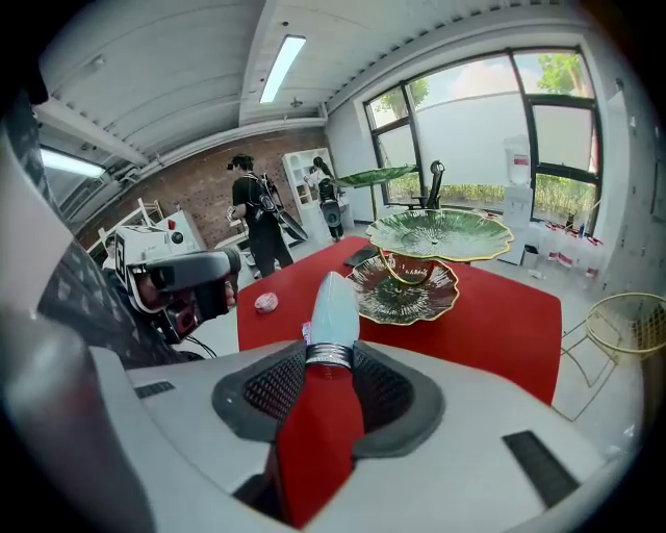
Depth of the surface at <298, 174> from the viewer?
about 301 centimetres
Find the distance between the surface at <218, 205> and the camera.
about 262 centimetres
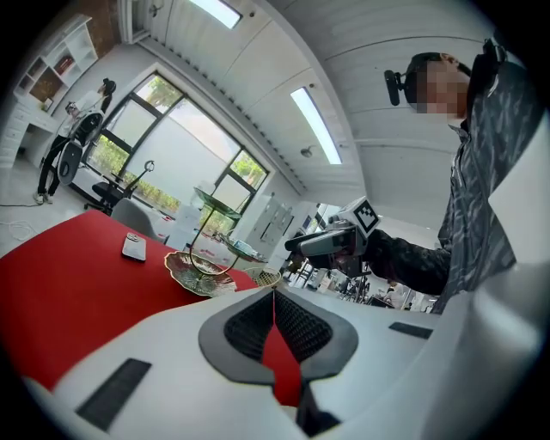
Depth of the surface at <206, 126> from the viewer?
about 221 centimetres
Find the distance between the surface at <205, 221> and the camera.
about 39 centimetres
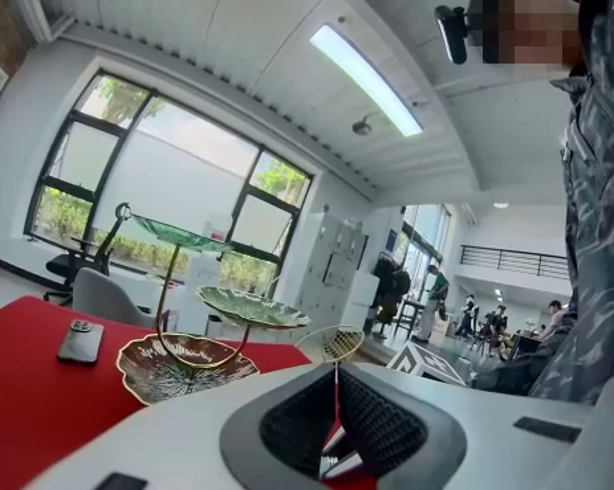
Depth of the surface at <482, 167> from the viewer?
about 195 centimetres
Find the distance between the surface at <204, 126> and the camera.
about 252 centimetres
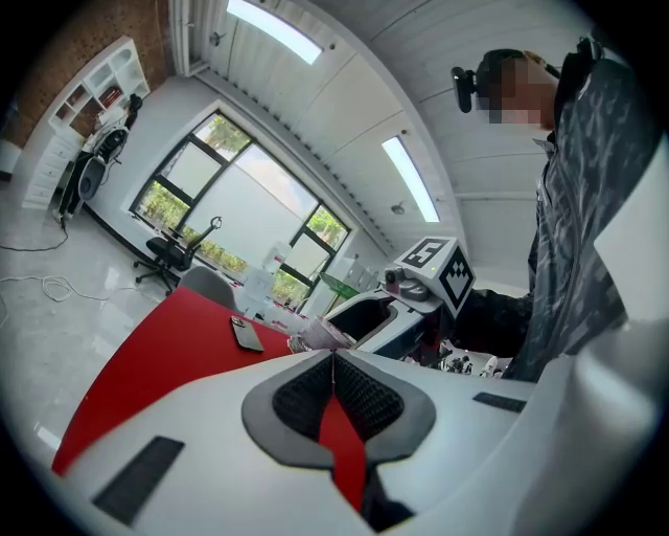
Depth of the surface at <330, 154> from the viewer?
about 223 centimetres
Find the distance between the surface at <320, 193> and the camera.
about 288 centimetres
